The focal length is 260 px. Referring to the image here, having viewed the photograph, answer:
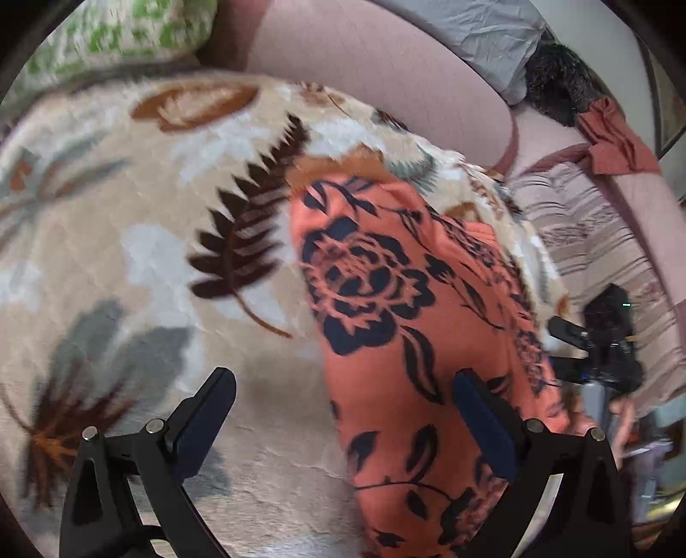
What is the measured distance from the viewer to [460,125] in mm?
432

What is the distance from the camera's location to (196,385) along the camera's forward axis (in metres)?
0.111

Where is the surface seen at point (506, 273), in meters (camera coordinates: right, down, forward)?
(0.157, -0.019, 0.215)

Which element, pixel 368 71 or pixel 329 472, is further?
pixel 368 71

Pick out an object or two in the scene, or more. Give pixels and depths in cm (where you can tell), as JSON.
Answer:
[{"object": "rust-red cloth", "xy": [613, 137]}, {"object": "grey cloth", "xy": [484, 38]}, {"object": "plush leaf-print blanket", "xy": [142, 257], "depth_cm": 11.8}]

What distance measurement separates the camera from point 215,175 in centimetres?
16.1

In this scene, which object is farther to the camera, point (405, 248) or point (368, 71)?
point (368, 71)

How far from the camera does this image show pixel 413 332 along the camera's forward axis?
0.111 metres

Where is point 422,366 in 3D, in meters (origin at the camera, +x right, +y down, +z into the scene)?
(0.035, 0.031, 0.106)

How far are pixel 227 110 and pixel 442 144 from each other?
1.438 feet

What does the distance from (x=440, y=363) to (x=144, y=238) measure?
17.5cm

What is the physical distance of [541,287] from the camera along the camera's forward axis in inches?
15.05

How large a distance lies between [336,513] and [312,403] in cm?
6.9

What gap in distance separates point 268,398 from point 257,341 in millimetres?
32

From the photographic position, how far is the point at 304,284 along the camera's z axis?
0.549 ft

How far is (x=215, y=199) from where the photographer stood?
0.508 ft

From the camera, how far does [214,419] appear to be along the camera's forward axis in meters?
0.082

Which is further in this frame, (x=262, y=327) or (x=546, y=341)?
(x=546, y=341)
